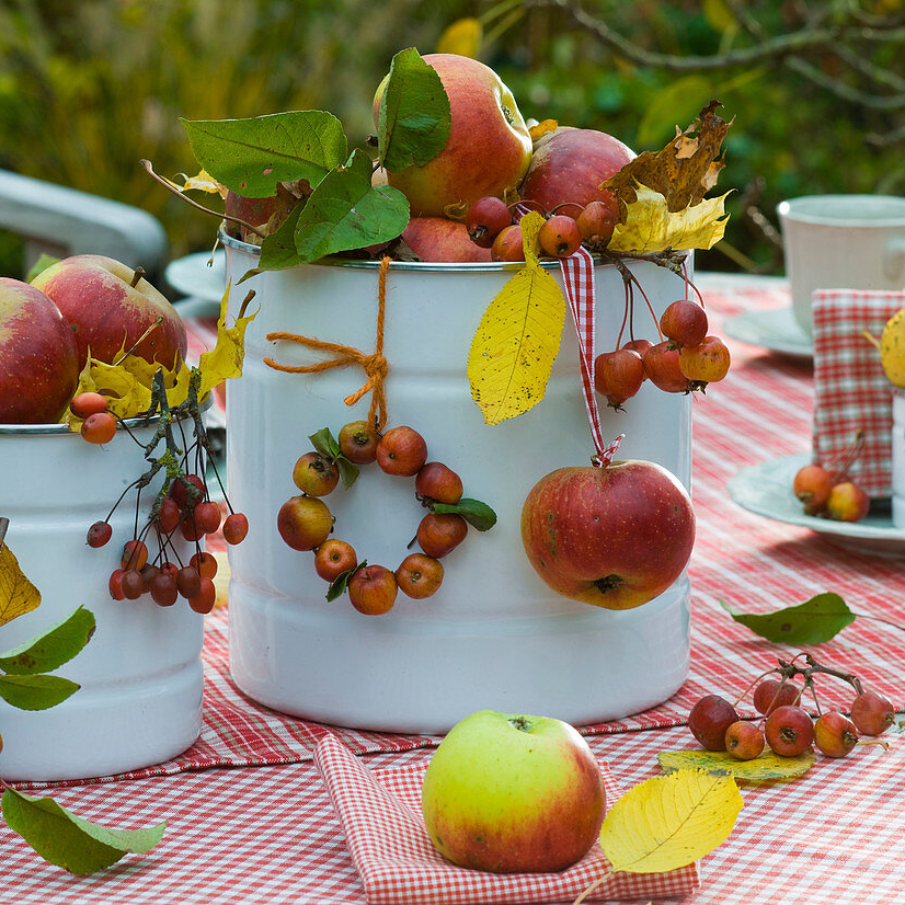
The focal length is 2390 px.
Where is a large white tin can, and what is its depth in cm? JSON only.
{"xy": [384, 512], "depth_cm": 110.3}
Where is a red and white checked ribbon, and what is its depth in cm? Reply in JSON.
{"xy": [587, 341], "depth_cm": 107.0}
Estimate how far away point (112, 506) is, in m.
1.054
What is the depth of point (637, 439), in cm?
112.1
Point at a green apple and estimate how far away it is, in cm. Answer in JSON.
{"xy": [513, 794], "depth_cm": 94.6}
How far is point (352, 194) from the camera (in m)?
1.058
